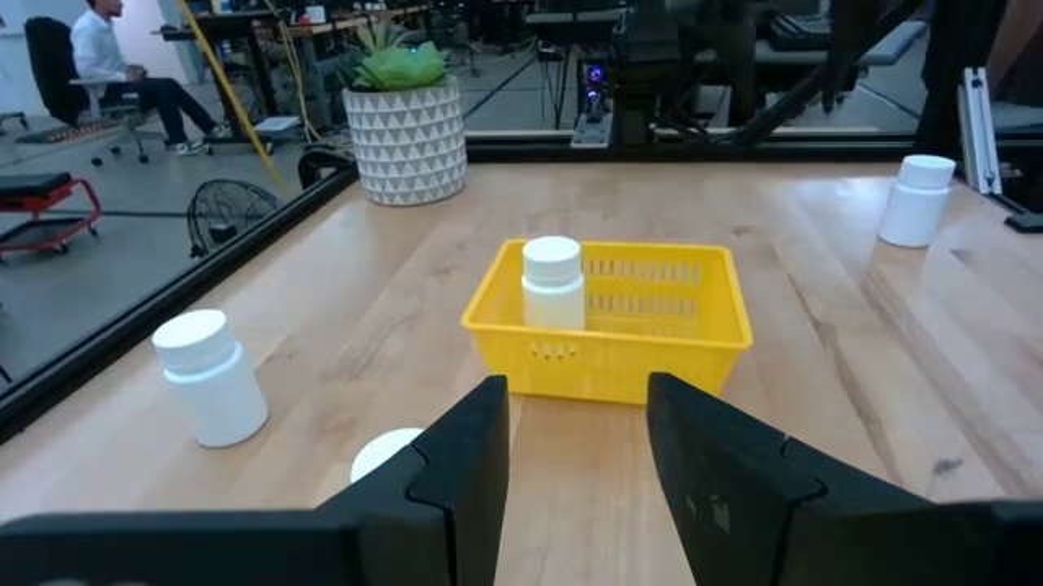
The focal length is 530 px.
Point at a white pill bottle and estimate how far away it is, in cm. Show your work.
Location: (918, 201)
Opposite edges: (902, 247), (933, 156)
Size in the image = √((933 − 902)² + (247 − 156)²) = 96 px
Physical size ≈ 7.8 cm
Distance = focal length × physical size / size in the image = 530 × 7.8 / 96 = 43.1 cm
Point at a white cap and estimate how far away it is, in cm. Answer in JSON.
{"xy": [929, 170], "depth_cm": 42.8}
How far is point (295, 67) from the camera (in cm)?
394.7
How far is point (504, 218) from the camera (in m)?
0.568
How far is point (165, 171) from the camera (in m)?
3.645
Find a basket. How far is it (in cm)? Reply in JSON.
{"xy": [668, 323], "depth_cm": 37.0}
